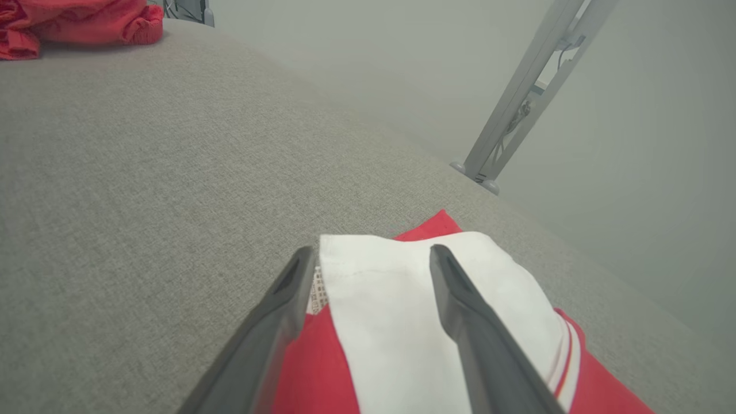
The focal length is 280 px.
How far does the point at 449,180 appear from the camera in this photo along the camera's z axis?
0.852 feet

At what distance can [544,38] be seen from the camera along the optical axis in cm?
40.0

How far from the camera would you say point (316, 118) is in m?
0.273

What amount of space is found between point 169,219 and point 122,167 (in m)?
0.057

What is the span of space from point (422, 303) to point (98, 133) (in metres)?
0.236

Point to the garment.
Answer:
(397,322)

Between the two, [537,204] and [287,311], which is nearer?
[287,311]

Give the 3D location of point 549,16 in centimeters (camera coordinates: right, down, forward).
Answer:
(25.6, -29.8, 38.3)

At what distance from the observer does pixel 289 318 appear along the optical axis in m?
0.078

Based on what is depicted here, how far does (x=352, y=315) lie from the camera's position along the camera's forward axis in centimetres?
13.6

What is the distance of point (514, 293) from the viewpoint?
0.168 m

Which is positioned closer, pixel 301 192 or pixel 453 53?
pixel 301 192

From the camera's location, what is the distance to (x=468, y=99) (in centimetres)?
50.1

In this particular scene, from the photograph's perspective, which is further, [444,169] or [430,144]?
[430,144]

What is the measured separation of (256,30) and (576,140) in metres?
0.817

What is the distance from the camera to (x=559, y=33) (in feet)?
1.274

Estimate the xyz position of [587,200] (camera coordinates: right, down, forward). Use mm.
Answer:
(361, -46, 456)

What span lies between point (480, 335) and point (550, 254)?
0.629 feet
